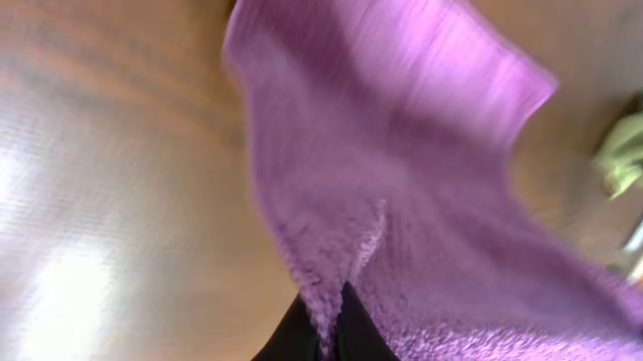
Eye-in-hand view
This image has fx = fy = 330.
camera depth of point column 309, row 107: 8.1 inches.
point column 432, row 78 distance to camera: 10.0 inches.
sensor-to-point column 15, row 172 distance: 6.1 inches.
